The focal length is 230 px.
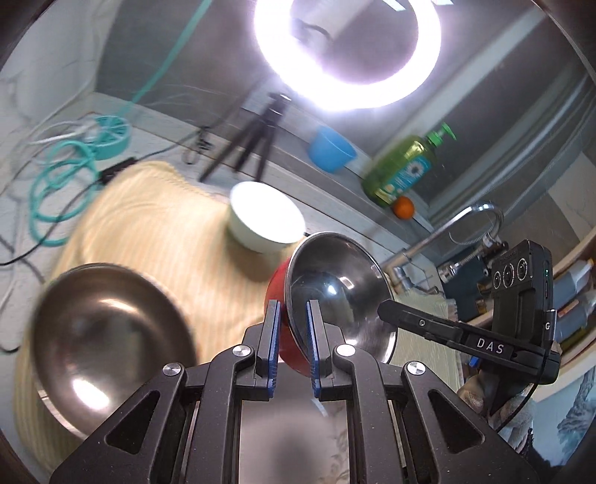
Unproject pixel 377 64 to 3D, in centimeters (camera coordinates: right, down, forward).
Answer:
(11.5, -25.3, 22.7)

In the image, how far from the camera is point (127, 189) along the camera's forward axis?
0.233 meters

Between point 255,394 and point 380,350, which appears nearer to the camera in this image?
point 255,394

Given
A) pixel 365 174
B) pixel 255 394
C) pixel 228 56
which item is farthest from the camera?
pixel 365 174

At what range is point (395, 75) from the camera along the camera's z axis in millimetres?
235

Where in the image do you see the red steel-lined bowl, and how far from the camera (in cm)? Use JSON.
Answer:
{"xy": [335, 294], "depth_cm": 19.0}

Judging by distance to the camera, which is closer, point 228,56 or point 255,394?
point 255,394

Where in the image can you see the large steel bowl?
(104, 350)

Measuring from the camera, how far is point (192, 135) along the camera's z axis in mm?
374

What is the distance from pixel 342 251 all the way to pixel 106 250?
24.1cm

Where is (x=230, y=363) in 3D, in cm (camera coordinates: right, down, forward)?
(-2.2, 4.0, 6.8)

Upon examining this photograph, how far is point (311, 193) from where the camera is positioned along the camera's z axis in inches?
19.30

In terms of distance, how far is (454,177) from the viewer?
62.2 cm

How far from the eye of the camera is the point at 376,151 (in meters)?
0.551

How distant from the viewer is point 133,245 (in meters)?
0.209

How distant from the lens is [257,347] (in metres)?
0.081

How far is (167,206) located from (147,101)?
261mm

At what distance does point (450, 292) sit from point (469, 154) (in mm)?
460

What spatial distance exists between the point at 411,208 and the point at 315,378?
0.599 m
